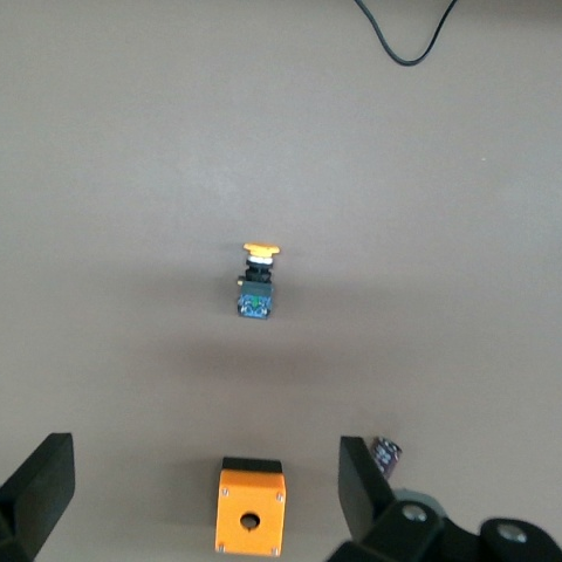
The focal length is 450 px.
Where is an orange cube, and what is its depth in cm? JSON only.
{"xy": [251, 506], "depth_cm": 48.3}
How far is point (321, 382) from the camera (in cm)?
53.1
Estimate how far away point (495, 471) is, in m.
0.543
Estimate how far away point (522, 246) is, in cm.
50.6
